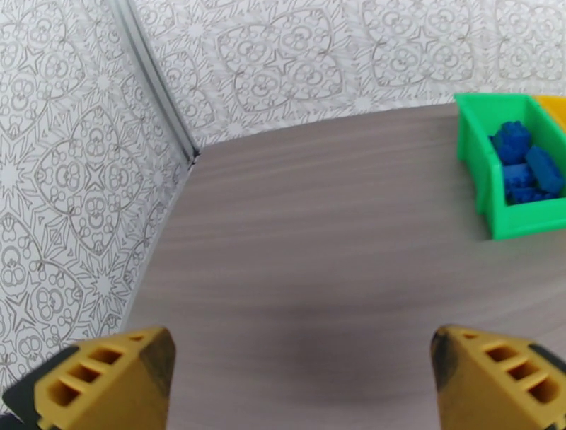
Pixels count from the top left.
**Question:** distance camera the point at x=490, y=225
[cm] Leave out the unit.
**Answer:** 24.9

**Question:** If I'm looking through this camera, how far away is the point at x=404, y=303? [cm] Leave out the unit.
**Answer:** 22.9

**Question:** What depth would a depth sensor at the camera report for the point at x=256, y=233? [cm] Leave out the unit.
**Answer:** 33.9

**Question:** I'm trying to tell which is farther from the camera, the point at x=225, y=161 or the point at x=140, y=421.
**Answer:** point at x=225, y=161

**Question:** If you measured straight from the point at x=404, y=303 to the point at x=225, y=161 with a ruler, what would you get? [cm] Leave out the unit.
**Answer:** 36.1

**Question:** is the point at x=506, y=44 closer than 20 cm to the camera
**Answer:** No

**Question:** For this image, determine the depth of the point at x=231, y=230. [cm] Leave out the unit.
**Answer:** 35.4

